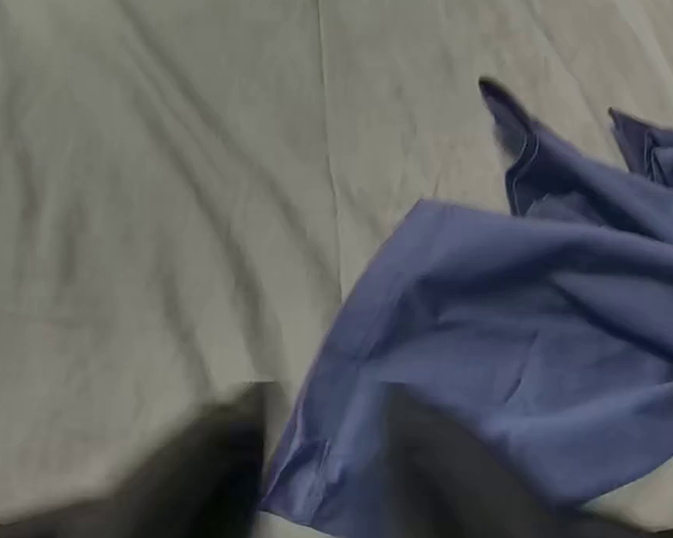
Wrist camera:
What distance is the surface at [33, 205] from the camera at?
Its depth is about 0.205 meters.

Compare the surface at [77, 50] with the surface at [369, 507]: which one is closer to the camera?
The surface at [369, 507], it seems.

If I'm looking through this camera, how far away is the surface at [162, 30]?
I'd estimate 0.284 meters.

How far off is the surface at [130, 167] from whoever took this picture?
Close to 0.224 meters.

